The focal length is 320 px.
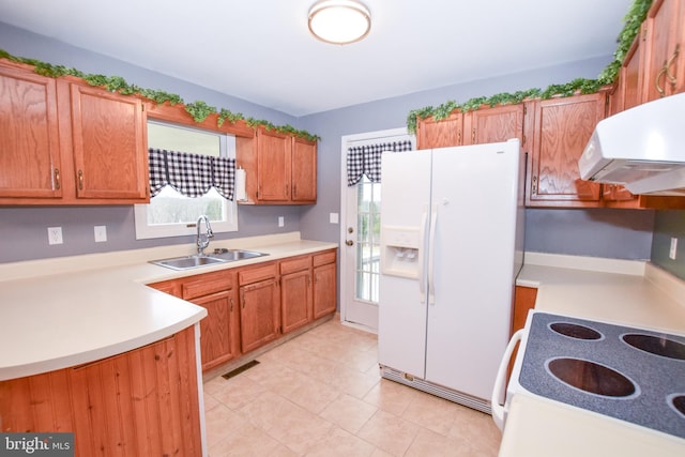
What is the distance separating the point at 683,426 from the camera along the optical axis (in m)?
0.74

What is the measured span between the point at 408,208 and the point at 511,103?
1134 mm

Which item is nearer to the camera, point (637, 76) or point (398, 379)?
point (637, 76)

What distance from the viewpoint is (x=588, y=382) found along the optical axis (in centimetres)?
92

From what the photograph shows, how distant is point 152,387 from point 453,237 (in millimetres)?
1858

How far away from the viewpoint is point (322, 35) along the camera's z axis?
1.89 meters

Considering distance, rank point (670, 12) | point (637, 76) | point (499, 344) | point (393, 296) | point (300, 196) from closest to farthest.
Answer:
point (670, 12), point (637, 76), point (499, 344), point (393, 296), point (300, 196)

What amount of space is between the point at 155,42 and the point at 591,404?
9.46 feet

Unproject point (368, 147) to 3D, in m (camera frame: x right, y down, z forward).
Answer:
(0.28, -0.87, 3.36)

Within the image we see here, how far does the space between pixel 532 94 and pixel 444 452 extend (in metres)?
2.46

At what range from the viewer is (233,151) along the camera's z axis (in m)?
3.18

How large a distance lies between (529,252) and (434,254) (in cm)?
103

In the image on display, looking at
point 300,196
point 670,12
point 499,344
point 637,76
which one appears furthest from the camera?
point 300,196

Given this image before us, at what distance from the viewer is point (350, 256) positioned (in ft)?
11.9

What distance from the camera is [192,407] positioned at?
1427 millimetres

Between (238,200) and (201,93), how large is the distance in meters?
1.02

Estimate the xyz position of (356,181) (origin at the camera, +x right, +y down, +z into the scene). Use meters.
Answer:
(0.16, -0.52, 3.46)

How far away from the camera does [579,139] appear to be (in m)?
2.21

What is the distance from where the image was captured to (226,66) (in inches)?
99.0

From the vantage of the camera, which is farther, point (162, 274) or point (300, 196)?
point (300, 196)

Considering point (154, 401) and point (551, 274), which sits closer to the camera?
point (154, 401)

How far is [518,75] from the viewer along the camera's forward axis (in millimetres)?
2605

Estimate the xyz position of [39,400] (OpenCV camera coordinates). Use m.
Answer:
(-1.01, 0.58, 1.05)
